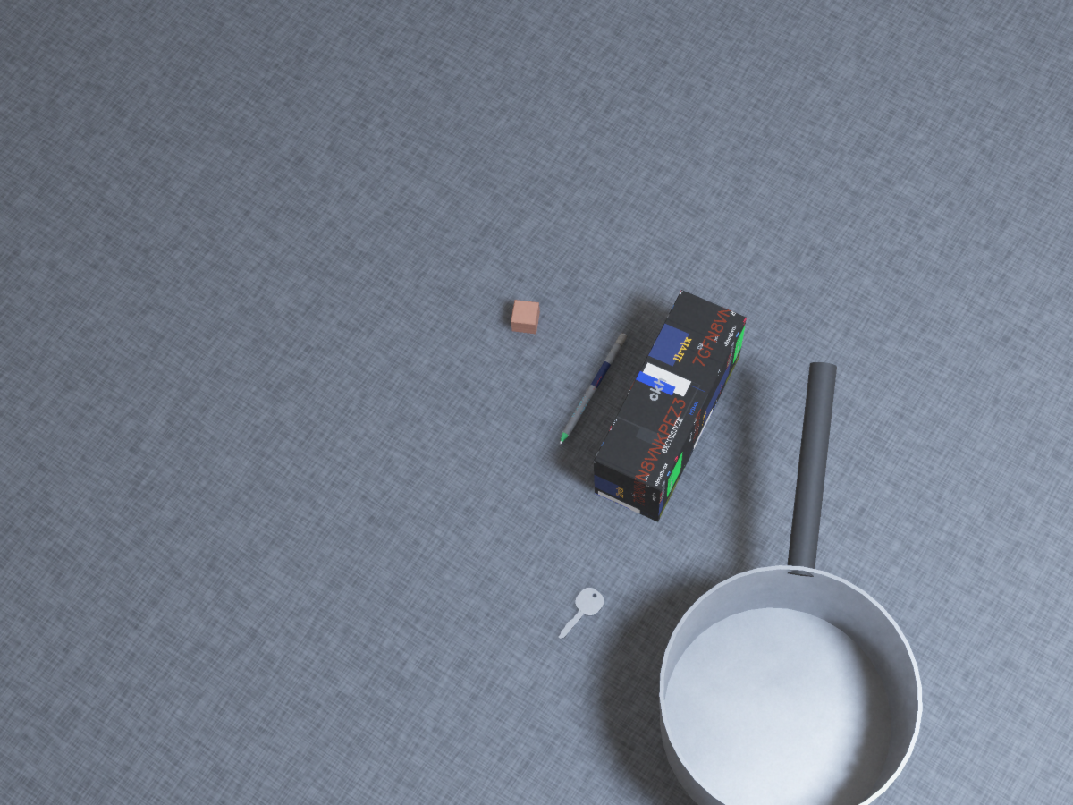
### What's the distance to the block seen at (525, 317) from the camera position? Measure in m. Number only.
1.46

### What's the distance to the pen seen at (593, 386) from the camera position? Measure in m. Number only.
1.44

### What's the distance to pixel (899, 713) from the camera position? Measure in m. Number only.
1.29

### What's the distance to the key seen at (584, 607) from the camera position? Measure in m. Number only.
1.37

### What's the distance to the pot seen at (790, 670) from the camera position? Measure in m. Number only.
1.35

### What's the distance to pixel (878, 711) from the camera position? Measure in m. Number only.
1.33

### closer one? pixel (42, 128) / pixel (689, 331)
pixel (689, 331)

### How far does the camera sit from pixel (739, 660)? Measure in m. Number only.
1.35

